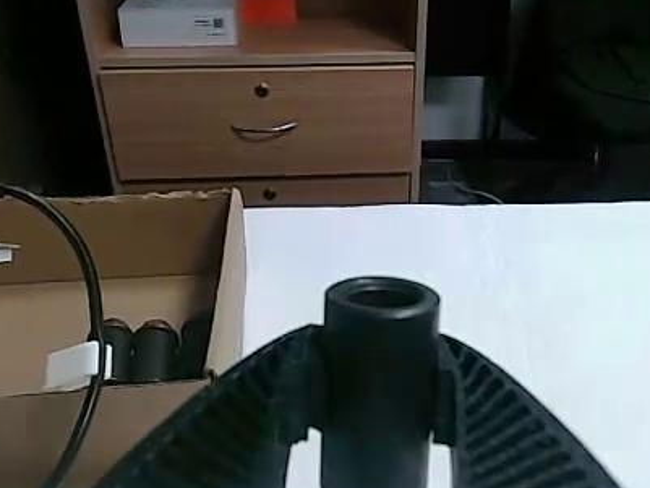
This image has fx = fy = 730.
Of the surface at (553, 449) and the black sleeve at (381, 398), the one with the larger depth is the black sleeve at (381, 398).
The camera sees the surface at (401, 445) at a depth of 12.7 cm.
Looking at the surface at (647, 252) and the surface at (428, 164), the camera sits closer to the surface at (647, 252).
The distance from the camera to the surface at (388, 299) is 13.2 cm.
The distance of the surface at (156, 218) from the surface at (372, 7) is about 86.6 cm.
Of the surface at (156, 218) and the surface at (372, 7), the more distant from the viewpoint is the surface at (372, 7).
